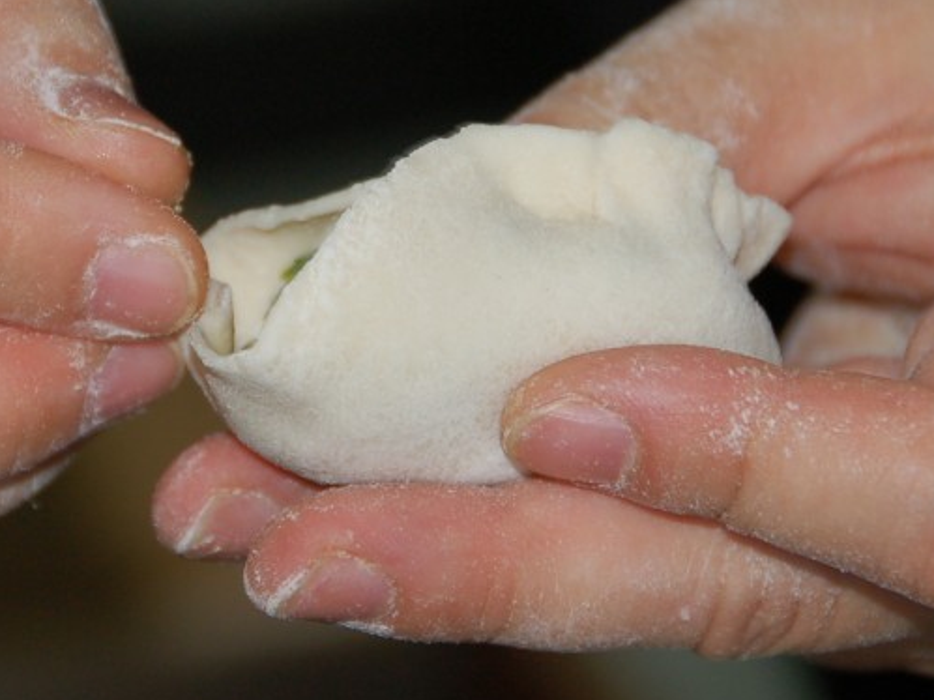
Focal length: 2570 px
Q: The length of the white dough @ <468, 292> is what? Answer in centimetres.
A: ~6.0 cm
Q: Give me the depth of the white dough @ <468, 292>. Answer in centimetres.
A: ~24.9 cm
